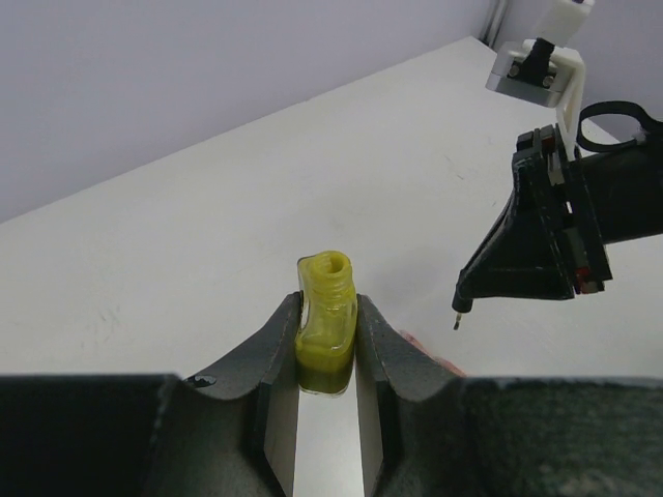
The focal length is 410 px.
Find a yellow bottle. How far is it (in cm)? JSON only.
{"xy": [325, 335], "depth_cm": 11.4}
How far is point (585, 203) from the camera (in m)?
0.222
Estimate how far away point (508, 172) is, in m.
0.644
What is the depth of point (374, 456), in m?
0.089
